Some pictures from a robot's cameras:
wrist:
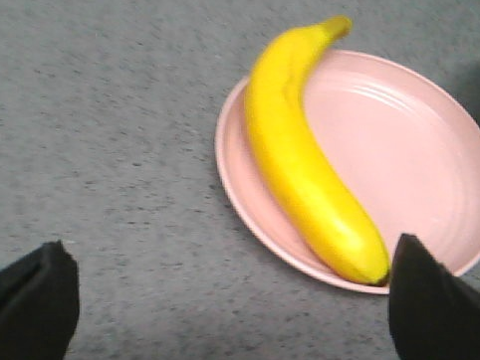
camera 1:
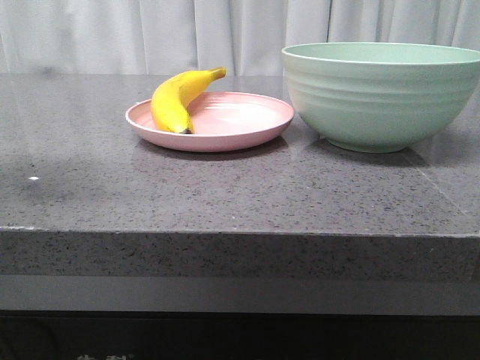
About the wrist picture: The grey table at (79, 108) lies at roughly three hundred forty-seven millimetres from the camera.
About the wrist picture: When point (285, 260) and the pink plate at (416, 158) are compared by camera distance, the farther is the pink plate at (416, 158).
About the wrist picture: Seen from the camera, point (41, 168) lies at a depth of three hundred sixteen millimetres.
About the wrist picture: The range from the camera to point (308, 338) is two hundred eighty-one millimetres.
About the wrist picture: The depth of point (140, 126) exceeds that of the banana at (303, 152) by forty-nine millimetres.
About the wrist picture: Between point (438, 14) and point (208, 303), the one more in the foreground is point (208, 303).
